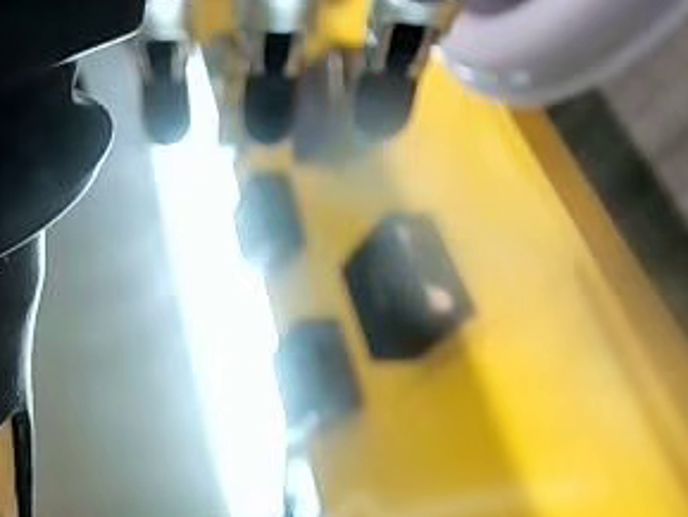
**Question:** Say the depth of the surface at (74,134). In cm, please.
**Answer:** 6.1 cm

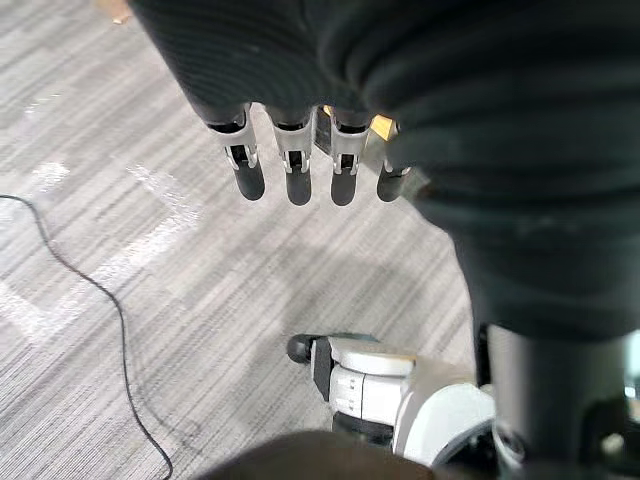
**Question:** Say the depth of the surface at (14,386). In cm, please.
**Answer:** 51.9 cm

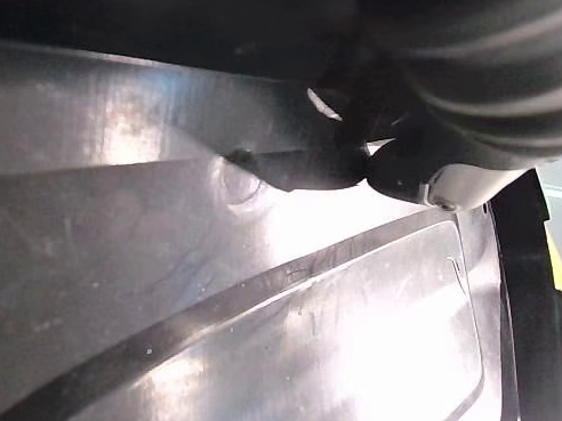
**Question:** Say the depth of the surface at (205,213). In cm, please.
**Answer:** 6.6 cm

